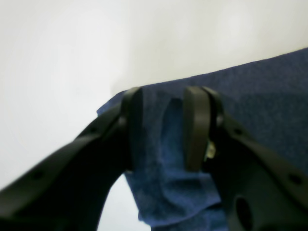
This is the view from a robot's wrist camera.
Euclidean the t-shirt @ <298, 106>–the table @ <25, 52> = 22.3 cm
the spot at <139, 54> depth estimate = 16.0 cm
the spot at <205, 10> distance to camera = 14.7 cm
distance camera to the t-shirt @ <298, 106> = 13.6 cm
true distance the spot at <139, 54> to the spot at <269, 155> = 12.4 cm
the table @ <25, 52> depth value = 17.6 cm
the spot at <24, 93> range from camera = 18.1 cm
